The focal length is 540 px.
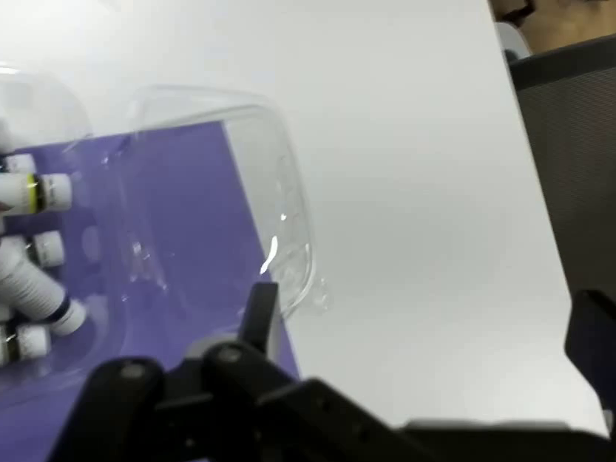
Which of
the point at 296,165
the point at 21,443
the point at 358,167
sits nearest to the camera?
the point at 21,443

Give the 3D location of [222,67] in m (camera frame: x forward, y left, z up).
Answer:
(0.431, 0.067, 0.128)

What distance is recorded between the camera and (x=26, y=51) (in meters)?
0.360

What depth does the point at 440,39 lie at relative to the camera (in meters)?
0.562

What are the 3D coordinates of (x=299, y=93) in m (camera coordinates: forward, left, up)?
(0.466, 0.007, 0.117)

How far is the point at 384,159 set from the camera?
50.6 cm

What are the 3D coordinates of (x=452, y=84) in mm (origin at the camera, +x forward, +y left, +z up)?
(566, -151, 153)

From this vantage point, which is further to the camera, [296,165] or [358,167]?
[358,167]

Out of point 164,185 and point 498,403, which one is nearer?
point 164,185

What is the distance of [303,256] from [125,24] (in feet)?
0.712

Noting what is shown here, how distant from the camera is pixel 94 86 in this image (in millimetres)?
379

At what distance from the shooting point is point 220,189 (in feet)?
1.371

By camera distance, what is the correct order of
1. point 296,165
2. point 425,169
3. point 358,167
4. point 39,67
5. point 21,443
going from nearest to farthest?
point 21,443, point 39,67, point 296,165, point 358,167, point 425,169

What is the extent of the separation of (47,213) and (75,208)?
16mm

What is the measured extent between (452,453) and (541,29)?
2644mm

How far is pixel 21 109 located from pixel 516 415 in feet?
1.730

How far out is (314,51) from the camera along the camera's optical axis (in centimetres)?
47.8

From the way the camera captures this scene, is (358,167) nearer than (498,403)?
Yes

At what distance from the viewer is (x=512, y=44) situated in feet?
2.313

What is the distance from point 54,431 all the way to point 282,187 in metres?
0.237

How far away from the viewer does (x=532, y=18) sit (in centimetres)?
233.7

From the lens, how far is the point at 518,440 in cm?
9.2
